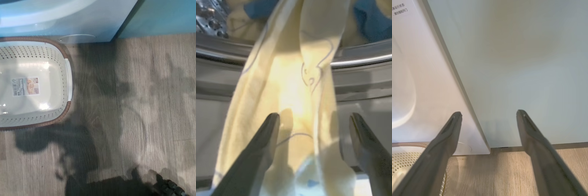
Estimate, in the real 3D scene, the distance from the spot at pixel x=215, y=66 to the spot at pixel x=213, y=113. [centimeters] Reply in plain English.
Around 3.7 cm.
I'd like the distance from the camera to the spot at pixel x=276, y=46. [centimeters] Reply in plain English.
Estimated at 12.9 cm.
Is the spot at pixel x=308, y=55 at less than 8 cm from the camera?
no
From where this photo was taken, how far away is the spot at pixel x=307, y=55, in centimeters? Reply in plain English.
Depth: 12.4 cm.
